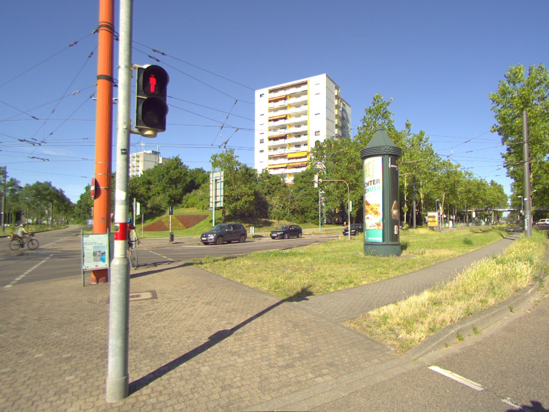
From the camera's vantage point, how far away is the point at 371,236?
45.7 ft

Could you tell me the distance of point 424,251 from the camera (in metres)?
13.9

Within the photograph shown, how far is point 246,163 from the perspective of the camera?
240ft

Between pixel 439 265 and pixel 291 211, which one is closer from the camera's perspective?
pixel 439 265

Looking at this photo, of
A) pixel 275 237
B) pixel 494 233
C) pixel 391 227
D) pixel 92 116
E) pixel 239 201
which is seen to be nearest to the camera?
pixel 92 116

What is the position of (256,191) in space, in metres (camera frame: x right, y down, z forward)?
(-3.06, -2.46, 58.00)

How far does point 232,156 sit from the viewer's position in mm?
54082

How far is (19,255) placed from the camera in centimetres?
1665

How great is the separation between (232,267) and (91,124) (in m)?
5.46

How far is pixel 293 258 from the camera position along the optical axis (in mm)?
12991

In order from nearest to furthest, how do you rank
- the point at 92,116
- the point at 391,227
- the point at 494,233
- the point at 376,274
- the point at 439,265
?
the point at 376,274 → the point at 92,116 → the point at 439,265 → the point at 391,227 → the point at 494,233

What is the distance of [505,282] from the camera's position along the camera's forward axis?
6.82m

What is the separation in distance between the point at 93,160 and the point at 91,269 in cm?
281

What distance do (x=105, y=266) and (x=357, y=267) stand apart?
7.02 metres

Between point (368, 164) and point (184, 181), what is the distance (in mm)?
54544

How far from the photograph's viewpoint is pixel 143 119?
3.05 meters

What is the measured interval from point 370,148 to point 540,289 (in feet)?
27.3

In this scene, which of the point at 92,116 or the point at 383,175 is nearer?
the point at 92,116

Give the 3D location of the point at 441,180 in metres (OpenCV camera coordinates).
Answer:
(29.05, -4.24, 58.13)

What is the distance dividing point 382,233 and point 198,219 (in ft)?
146

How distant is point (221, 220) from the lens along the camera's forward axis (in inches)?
2124

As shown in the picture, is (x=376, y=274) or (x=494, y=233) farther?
(x=494, y=233)

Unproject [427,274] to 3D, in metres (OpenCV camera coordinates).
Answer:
(3.80, 1.64, 8.31)
